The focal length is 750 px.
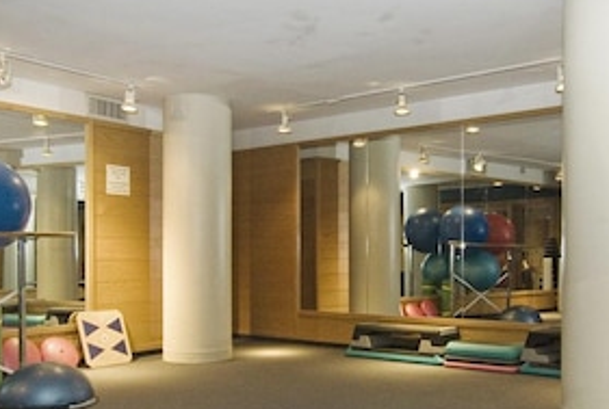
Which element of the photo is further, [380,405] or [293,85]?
[293,85]

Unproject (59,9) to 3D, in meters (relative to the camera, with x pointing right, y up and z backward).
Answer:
(-1.66, 1.32, -5.42)

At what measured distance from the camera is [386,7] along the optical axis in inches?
207

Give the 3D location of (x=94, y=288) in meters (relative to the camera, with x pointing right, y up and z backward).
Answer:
(-2.15, -0.89, -7.87)

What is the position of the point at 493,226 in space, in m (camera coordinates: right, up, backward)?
(2.13, -0.25, -8.28)

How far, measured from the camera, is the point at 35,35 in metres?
6.03

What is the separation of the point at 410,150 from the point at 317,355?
2596mm

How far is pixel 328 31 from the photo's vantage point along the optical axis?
19.1ft

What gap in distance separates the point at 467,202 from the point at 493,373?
7.79 feet

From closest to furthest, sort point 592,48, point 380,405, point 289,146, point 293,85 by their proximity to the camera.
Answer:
1. point 592,48
2. point 380,405
3. point 293,85
4. point 289,146

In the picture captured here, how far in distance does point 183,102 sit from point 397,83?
87.8 inches

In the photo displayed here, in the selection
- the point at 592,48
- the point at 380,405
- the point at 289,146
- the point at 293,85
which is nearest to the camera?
the point at 592,48

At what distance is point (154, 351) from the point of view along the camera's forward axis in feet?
27.3

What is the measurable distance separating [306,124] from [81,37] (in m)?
3.61

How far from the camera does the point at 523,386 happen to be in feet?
19.5

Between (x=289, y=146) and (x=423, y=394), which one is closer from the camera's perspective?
(x=423, y=394)

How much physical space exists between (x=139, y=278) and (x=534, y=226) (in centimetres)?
435

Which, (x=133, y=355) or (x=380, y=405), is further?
(x=133, y=355)

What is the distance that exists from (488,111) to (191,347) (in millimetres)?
3871

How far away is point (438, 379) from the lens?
6345mm

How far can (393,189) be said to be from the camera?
29.1ft

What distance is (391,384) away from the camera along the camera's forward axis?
6.21 meters

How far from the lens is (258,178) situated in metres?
9.72
